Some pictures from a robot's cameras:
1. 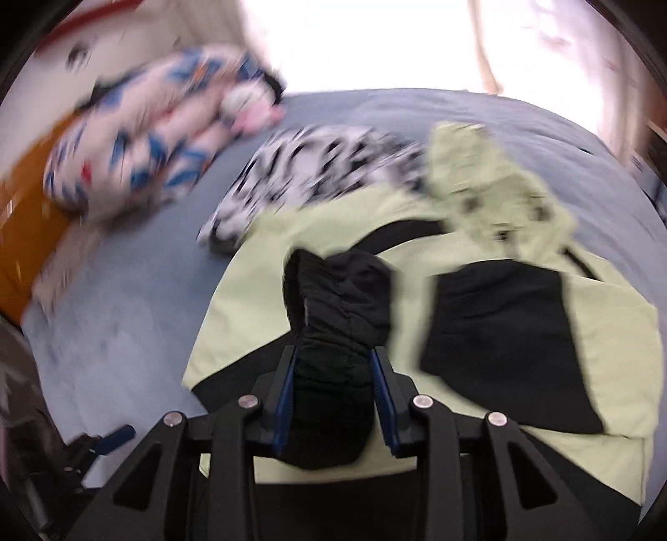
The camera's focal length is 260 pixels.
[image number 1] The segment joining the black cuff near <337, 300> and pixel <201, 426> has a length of 10.9 cm.
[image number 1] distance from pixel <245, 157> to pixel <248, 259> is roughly 44.1 cm
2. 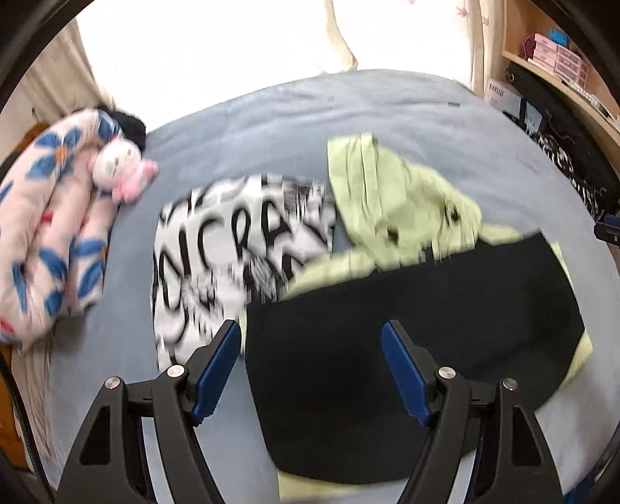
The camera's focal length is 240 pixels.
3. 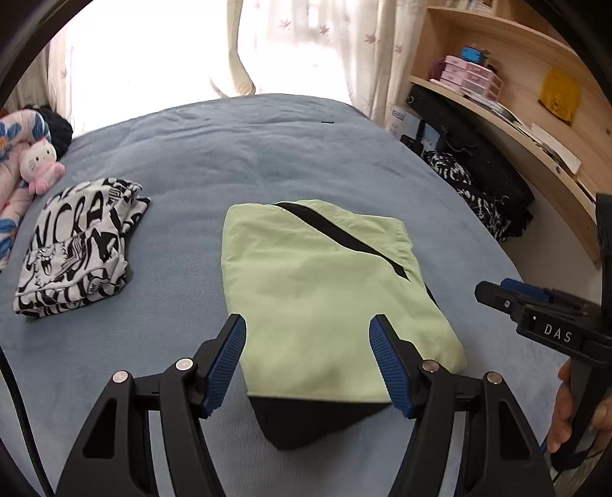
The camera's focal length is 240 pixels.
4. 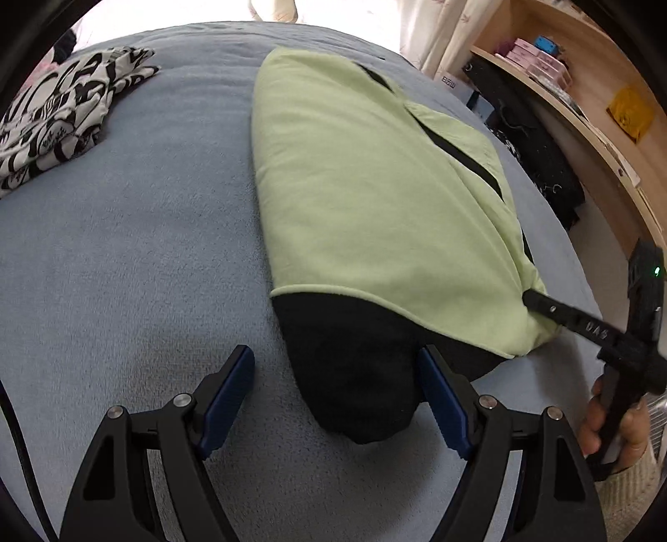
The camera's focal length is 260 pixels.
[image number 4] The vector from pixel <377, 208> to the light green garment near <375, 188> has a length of 1.4 cm.
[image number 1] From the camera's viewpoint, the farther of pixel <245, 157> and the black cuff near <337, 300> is pixel <245, 157>.
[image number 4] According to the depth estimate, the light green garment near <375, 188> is 12.6 cm from the camera.
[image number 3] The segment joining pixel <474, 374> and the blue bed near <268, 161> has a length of 59.9 cm.
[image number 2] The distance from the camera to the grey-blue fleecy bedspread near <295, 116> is 58.9 cm.
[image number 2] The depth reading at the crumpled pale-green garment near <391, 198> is 36.6 cm.
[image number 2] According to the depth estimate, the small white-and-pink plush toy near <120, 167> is 46.9 cm from the camera.
